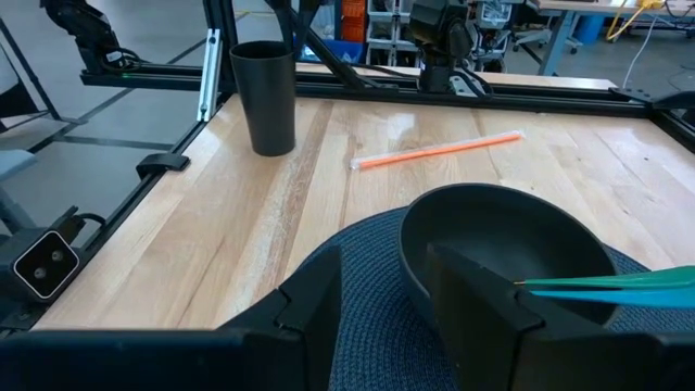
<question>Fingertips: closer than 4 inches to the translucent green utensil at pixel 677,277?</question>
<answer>no</answer>
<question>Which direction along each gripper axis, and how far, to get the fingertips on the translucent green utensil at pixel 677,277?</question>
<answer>right: 7.0 inches, down: 2.3 inches and forward: 3.0 inches</answer>
